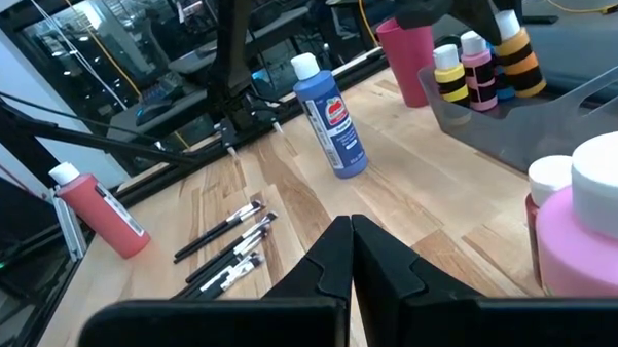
the tray at (x=564, y=126) vs the yellow bottle at (x=451, y=76) closest: The tray
more distant of the point at (x=101, y=283) / the point at (x=584, y=89): The point at (x=101, y=283)
distance camera to the point at (x=291, y=239): 0.395m
the point at (x=277, y=195) camera depth: 0.492m
viewer distance to the point at (x=2, y=30): 3.034m
the point at (x=374, y=155) depth estimate: 0.468m
measured distance the point at (x=584, y=89) to the yellow bottle at (x=451, y=76): 0.152m
